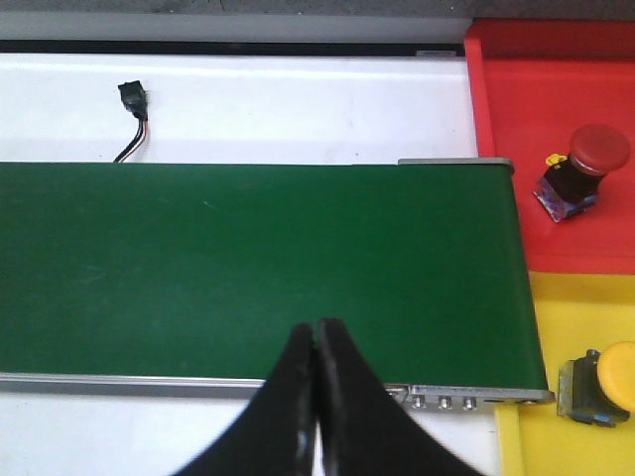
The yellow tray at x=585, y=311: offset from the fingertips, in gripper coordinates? It's 8 inches to the right, 4 inches down and 8 inches forward in the gripper's frame.
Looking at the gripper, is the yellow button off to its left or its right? Right, judging by the image.
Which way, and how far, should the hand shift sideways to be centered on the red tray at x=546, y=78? My estimate is 8 inches to the right.
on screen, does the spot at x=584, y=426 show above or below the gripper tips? The spot at x=584, y=426 appears below the gripper tips in the picture.
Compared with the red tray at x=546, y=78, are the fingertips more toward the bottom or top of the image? The fingertips are closer to the bottom edge than the red tray at x=546, y=78.
